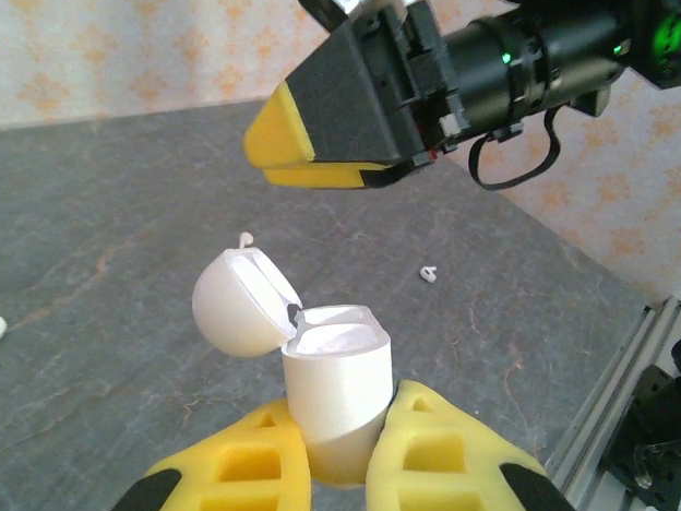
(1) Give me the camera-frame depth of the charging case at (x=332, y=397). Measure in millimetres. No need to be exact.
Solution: 74
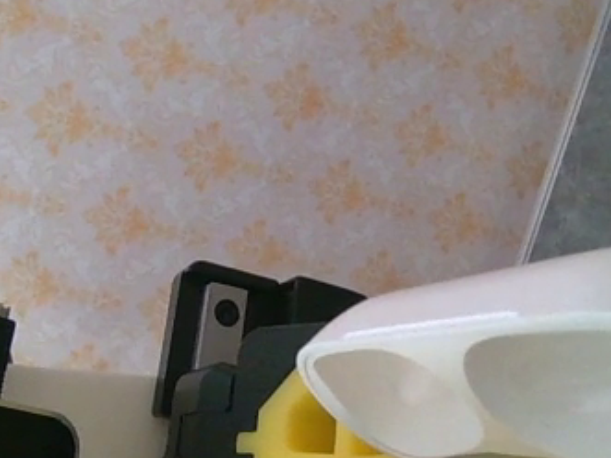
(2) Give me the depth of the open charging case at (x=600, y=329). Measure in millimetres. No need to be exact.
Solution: 53
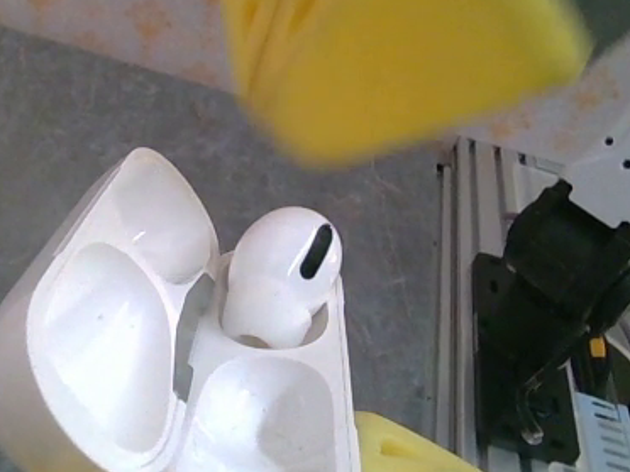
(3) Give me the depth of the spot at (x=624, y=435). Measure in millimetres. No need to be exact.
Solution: 510
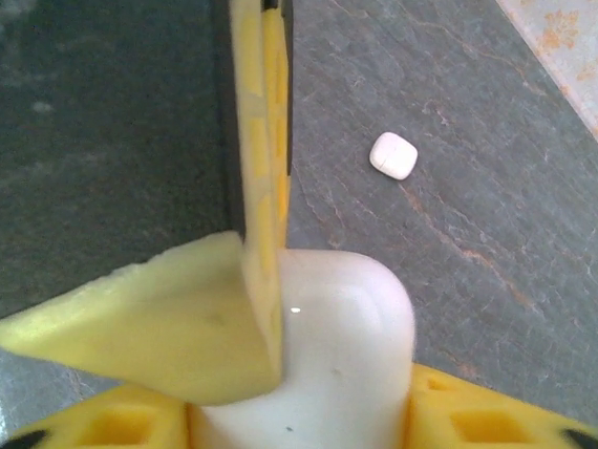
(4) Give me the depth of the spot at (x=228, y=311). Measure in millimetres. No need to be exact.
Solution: 51
